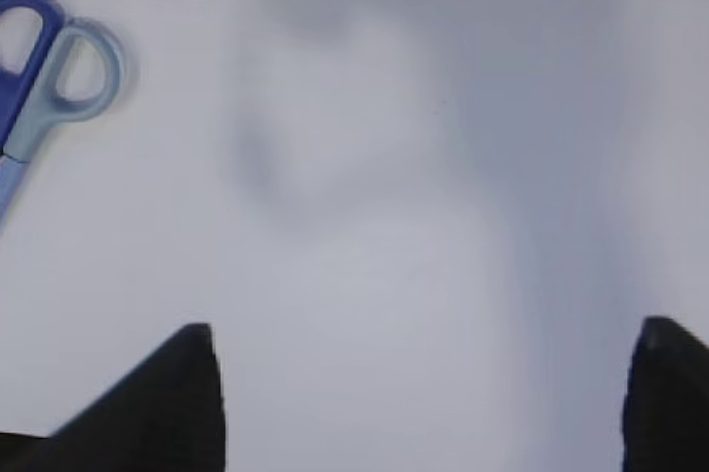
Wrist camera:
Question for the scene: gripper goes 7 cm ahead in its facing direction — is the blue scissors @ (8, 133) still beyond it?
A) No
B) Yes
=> B
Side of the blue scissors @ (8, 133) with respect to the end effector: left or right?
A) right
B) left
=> B
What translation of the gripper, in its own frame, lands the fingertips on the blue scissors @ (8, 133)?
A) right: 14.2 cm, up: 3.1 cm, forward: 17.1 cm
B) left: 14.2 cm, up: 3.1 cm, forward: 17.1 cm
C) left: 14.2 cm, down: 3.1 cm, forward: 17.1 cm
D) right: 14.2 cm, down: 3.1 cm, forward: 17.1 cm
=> C
